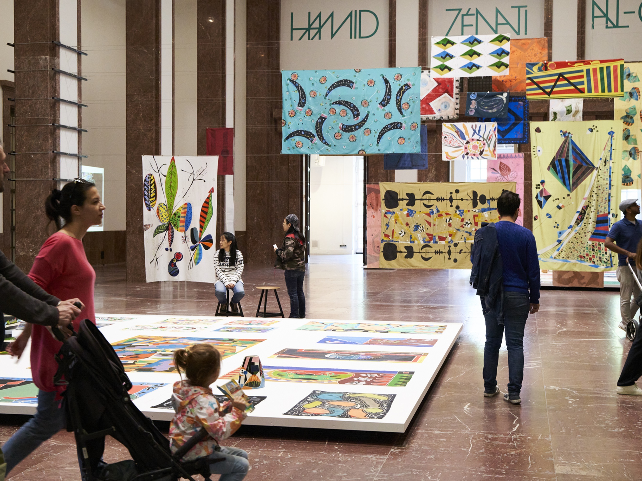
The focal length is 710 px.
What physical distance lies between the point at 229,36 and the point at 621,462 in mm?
13885

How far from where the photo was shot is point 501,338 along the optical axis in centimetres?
598

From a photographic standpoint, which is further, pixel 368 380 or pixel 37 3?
pixel 37 3

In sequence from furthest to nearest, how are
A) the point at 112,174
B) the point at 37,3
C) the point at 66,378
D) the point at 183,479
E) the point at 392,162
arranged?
the point at 112,174, the point at 392,162, the point at 37,3, the point at 183,479, the point at 66,378

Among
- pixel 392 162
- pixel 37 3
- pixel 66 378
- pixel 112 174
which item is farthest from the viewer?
pixel 112 174

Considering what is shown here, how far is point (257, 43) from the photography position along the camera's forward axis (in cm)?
2009

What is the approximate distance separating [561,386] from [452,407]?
1.31 m

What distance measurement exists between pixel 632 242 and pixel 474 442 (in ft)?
16.9

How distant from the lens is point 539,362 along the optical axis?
24.0ft

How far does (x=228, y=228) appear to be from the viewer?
14209 mm

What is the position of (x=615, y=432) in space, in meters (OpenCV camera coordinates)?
(2.02, 1.31, 4.90)

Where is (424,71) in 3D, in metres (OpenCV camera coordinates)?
(2.17, -3.55, 14.96)

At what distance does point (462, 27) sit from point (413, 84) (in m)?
4.62

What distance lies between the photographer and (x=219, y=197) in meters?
16.1

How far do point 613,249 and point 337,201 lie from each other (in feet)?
60.0

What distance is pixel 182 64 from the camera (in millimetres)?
19214

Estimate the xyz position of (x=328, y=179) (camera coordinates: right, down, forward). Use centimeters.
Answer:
(30, -234, 2741)

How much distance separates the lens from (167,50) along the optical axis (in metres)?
15.4

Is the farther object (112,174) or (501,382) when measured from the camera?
(112,174)

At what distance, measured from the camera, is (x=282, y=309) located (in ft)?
38.3

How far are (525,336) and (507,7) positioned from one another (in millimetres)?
10879

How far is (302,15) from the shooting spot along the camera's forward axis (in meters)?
18.4
